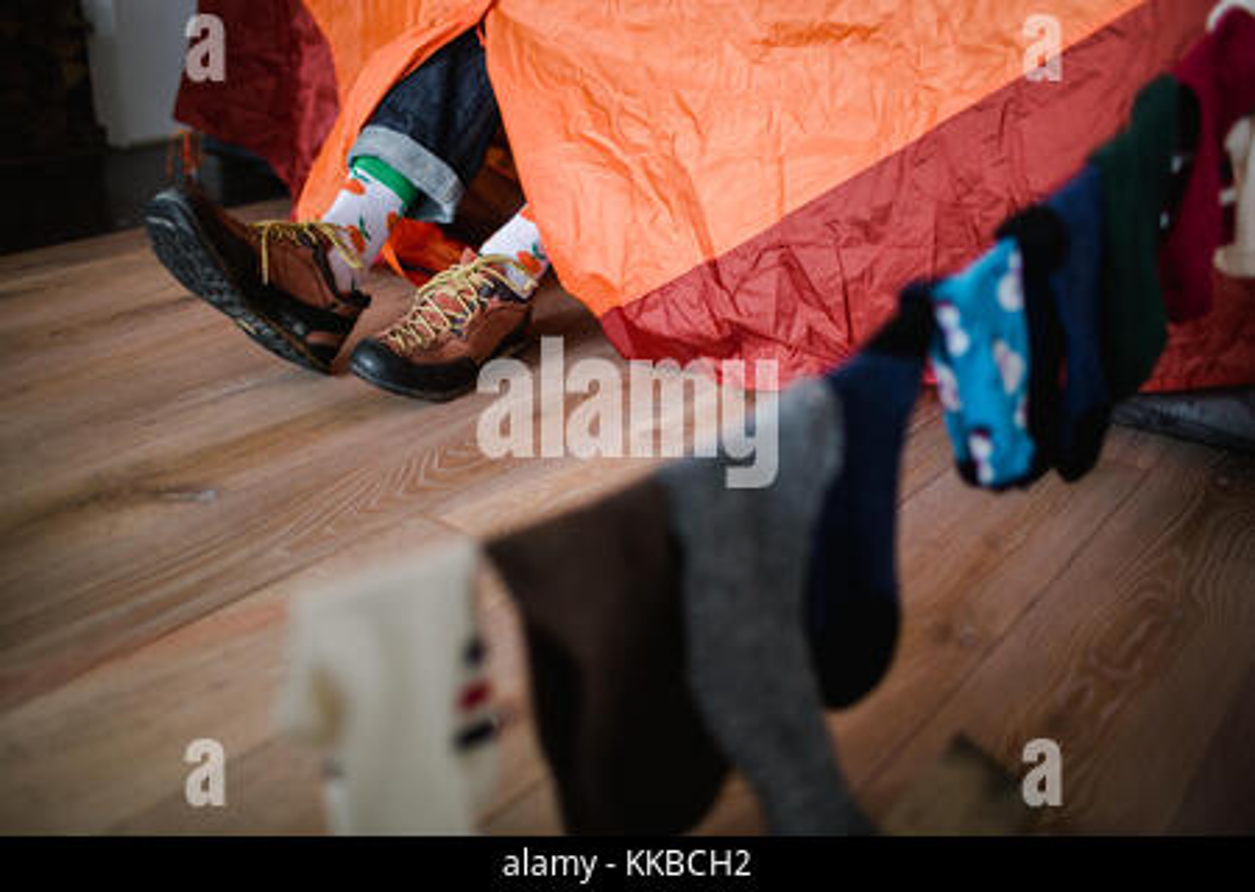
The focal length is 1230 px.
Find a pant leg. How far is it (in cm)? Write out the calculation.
Location: (436, 126)
Endpoints: (408, 213), (469, 32)
Size in pixels = √((469 − 408)² + (213 − 32)²) = 191 px
Real size ≈ 23.3 cm
Depth = focal length × real size / size in pixels = 1230 × 23.3 / 191 = 150.0 cm
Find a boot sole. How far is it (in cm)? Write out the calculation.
Location: (216, 280)
Endpoints: (149, 204), (319, 372)
Size in pixels = √((319 − 149)² + (372 − 204)²) = 239 px
Real size ≈ 24.9 cm
Depth = focal length × real size / size in pixels = 1230 × 24.9 / 239 = 128.1 cm
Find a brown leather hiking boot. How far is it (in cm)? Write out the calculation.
Location: (260, 274)
Endpoints: (149, 204), (350, 330)
Size in pixels = √((350 − 149)² + (330 − 204)²) = 237 px
Real size ≈ 25.6 cm
Depth = focal length × real size / size in pixels = 1230 × 25.6 / 237 = 132.9 cm
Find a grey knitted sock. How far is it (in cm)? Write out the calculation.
Location: (765, 614)
Endpoints: (782, 397), (782, 832)
Size in pixels = 832 − 397 = 435 px
Real size ≈ 25.4 cm
Depth = focal length × real size / size in pixels = 1230 × 25.4 / 435 = 71.8 cm
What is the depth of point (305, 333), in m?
1.404
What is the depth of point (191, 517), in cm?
119.1
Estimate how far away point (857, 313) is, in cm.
133.5
